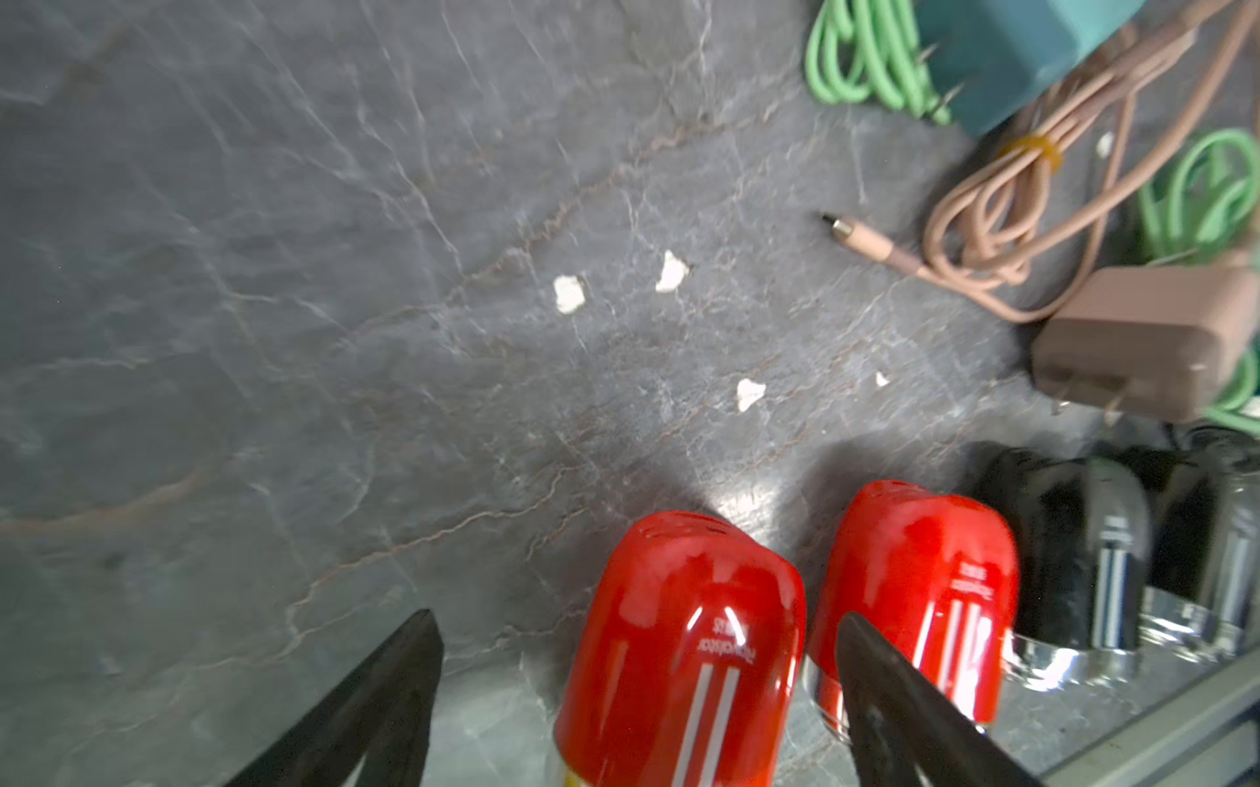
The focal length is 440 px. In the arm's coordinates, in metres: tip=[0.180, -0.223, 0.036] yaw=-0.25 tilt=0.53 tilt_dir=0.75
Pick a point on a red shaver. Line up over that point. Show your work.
Red shaver: pixel (682, 613)
Where the gripper would land: (640, 637)
Error right in the image ≈ 0.008 m
Error up in the image ≈ 0.006 m
Image right, in the arm's axes = (cos(yaw), sin(yaw)) = (cos(-0.25), sin(-0.25)) = (0.969, -0.247)
Image up, in the arm's axes = (-sin(yaw), cos(yaw)) = (0.247, 0.969)
Move = error right × image right + error up × image up = 0.008 × (0.969, -0.247) + 0.006 × (0.247, 0.969) = (0.009, 0.004) m
Goal = tip + move = (0.180, -0.223) + (0.009, 0.004) = (0.189, -0.219) m
Distance to move = √(0.009² + 0.004²) = 0.010 m
Lined up before the move (within 0.02 m)? 0.010 < 0.02, so yes
